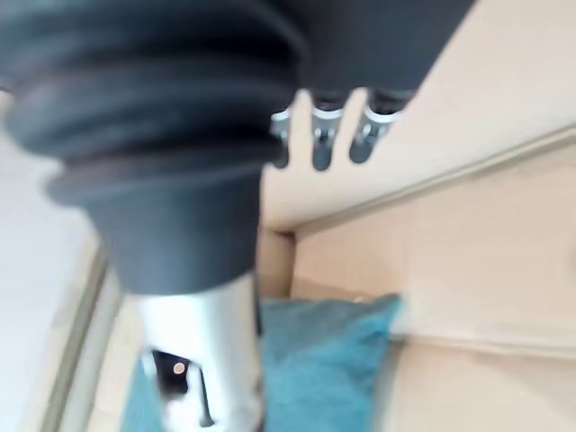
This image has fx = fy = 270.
Pixel (186,364) closer than pixel (122,21)?
nope
Estimate depth: pixel (132,226). (Unit: cm)
5.5 centimetres
Is pixel (217,405) nearer the camera than pixel (325,158), or is it the reverse?
pixel (217,405)
Tell me how far into the scene pixel (293,41) sits, measured from the camera. (Unit: cm)
5.6 centimetres
how far away is pixel (293,41) from pixel (217,405)
(Unit: cm)
8.5 centimetres
